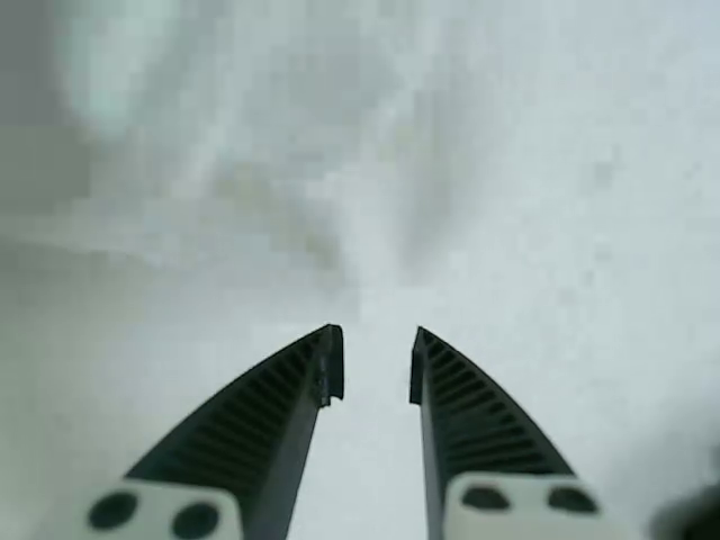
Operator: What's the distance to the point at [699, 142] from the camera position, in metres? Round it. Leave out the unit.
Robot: 0.12
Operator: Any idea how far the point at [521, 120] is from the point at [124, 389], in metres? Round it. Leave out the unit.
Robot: 0.13
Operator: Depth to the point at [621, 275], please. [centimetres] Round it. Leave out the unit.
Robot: 14
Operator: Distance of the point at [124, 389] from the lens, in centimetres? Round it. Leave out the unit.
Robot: 15
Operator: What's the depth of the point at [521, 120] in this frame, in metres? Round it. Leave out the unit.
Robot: 0.12
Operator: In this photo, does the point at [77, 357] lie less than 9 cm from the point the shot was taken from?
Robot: nope
